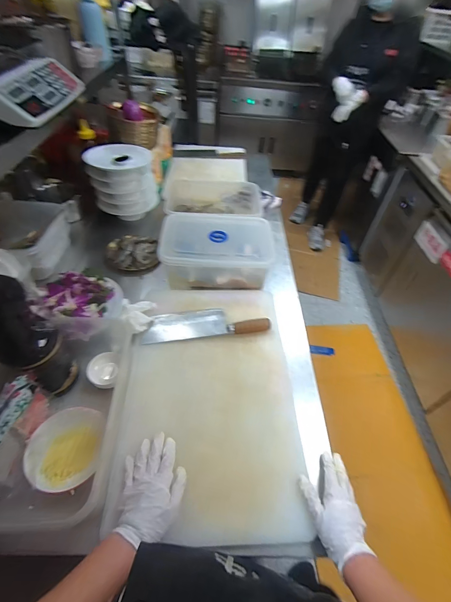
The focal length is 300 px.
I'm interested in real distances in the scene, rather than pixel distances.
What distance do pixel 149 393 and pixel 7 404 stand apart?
0.24 meters

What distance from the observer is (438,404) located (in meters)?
1.30

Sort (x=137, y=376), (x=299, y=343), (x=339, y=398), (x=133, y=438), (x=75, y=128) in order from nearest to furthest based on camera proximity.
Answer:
(x=133, y=438) → (x=137, y=376) → (x=299, y=343) → (x=75, y=128) → (x=339, y=398)

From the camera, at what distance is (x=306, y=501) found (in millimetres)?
497

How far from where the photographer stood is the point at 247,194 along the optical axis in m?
1.07

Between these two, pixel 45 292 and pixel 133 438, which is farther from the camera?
pixel 45 292

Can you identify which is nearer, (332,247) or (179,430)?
(179,430)

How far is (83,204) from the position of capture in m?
0.92

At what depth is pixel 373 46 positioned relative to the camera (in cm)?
166.1

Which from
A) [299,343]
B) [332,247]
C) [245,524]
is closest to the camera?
[245,524]

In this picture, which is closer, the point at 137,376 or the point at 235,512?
the point at 235,512

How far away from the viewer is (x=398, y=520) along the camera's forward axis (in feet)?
4.13

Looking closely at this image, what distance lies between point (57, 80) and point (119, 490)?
0.84 metres

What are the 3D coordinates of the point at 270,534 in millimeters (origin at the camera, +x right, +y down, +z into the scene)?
(73, 377, 488)

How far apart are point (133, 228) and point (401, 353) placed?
1433mm

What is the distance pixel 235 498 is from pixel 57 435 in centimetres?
32.5

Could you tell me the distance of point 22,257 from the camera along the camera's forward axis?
2.110ft

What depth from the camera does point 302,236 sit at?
235.3cm

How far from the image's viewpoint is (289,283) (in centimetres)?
86.5

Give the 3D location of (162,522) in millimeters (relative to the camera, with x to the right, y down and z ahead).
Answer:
(-92, 322, 440)

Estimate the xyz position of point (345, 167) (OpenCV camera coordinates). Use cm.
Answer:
(81.0, -90.6, 204.5)

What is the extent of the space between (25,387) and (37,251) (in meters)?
0.38

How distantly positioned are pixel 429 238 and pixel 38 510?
1.67 meters
